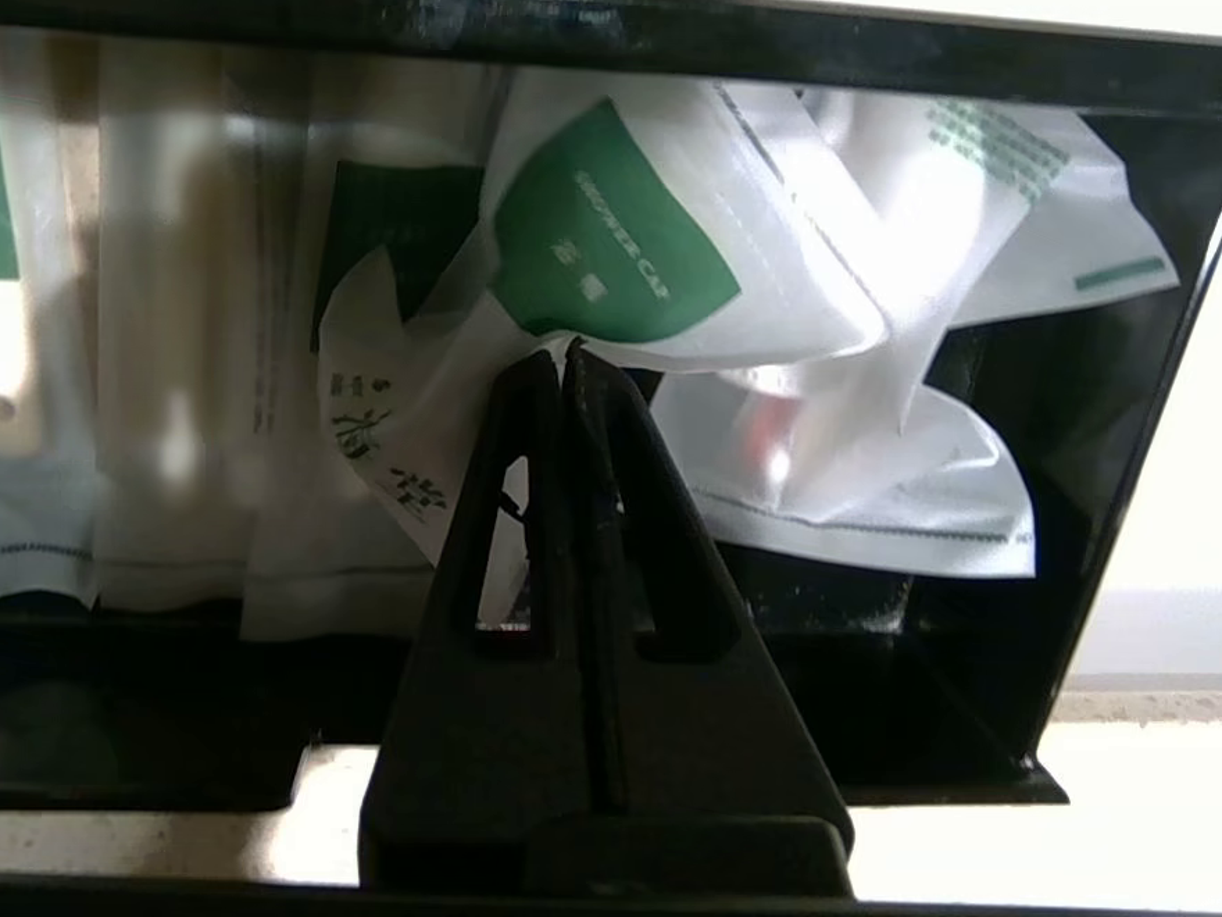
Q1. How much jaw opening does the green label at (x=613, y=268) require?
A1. 2.7 centimeters

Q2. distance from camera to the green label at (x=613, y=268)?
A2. 11.9 centimeters

